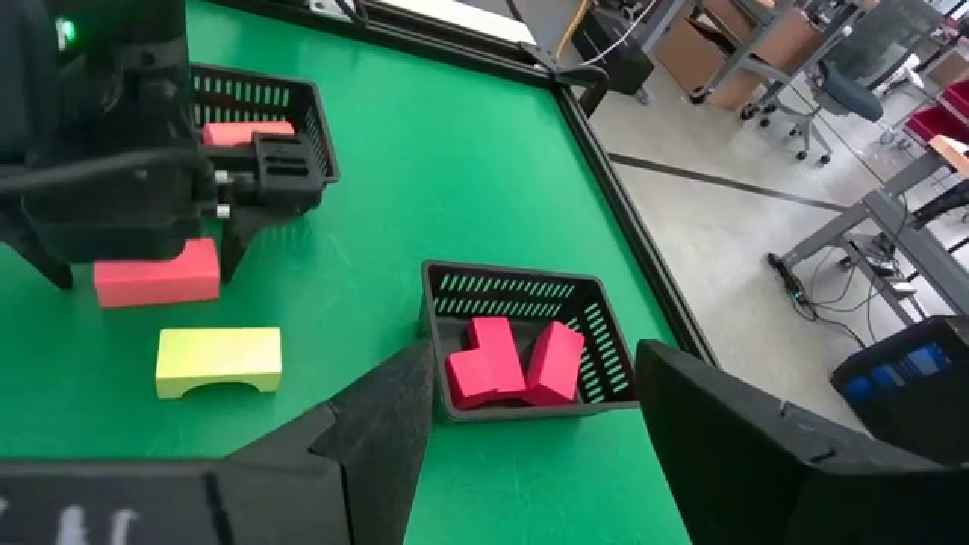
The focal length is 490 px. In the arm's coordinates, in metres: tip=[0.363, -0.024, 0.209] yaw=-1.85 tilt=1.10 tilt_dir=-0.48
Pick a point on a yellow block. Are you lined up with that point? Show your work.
Yellow block: at (227, 355)
Spot straight below the gripper: below the picture
Gap right in the picture ≈ -0.092 m
Gap up in the picture ≈ 0.079 m
Picture right, in the arm's axes = (cos(yaw), sin(yaw)) = (cos(-1.85), sin(-1.85)) = (-0.276, -0.961)
Picture up, in the arm's axes = (-sin(yaw), cos(yaw)) = (0.961, -0.276)
Move = gap right × picture right + gap up × picture up = -0.092 × (-0.276, -0.961) + 0.079 × (0.961, -0.276) = (0.101, 0.067) m
Target = tip + move = (0.363, -0.024) + (0.101, 0.067) = (0.464, 0.043) m
Length of the move = √(0.101² + 0.067²) = 0.121 m
Lined up (within 0.02 m)? 0.121 ≥ 0.02, so no
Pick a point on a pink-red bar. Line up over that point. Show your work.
Pink-red bar: at (179, 280)
Spot straight below the gripper: below the picture
Gap right in the picture ≈ -0.132 m
Gap up in the picture ≈ 0.121 m
Picture right, in the arm's axes = (cos(yaw), sin(yaw)) = (cos(-1.85), sin(-1.85)) = (-0.276, -0.961)
Picture up, in the arm's axes = (-sin(yaw), cos(yaw)) = (0.961, -0.276)
Move = gap right × picture right + gap up × picture up = -0.132 × (-0.276, -0.961) + 0.121 × (0.961, -0.276) = (0.153, 0.093) m
Target = tip + move = (0.363, -0.024) + (0.153, 0.093) = (0.516, 0.069) m
Length of the move = √(0.153² + 0.093²) = 0.179 m
Already lined up (within 0.02 m)? 0.179 ≥ 0.02, so no
